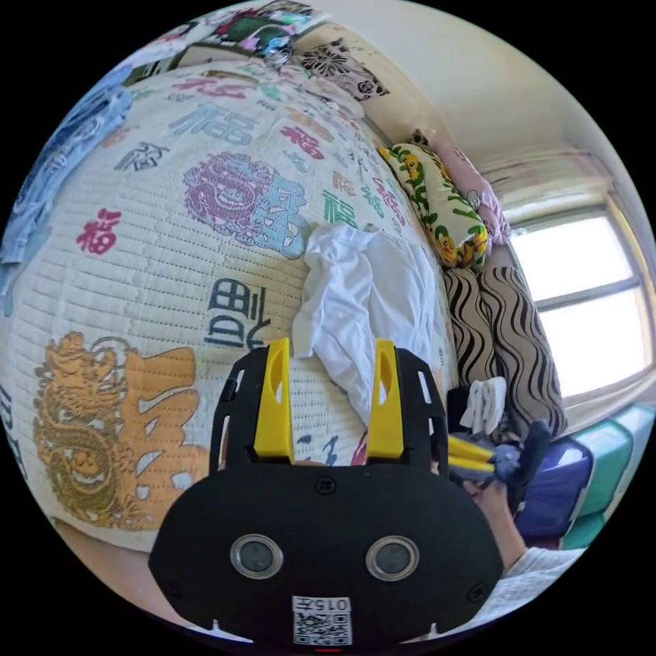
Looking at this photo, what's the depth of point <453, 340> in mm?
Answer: The camera sees point <453, 340> at a depth of 778 mm.
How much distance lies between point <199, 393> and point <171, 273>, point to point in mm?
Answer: The vector from point <199, 393> to point <171, 273> has a length of 92 mm.
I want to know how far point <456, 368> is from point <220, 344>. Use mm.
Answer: Taking depth into account, point <456, 368> and point <220, 344> are 899 mm apart.
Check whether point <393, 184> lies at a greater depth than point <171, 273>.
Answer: yep
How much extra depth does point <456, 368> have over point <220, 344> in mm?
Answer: The front-to-back separation from point <220, 344> back to point <456, 368> is 611 mm.
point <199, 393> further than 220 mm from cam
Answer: nope
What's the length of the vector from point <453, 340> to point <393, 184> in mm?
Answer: The distance of point <453, 340> from point <393, 184> is about 729 mm.
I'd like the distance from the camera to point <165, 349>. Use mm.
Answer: The camera sees point <165, 349> at a depth of 103 mm.
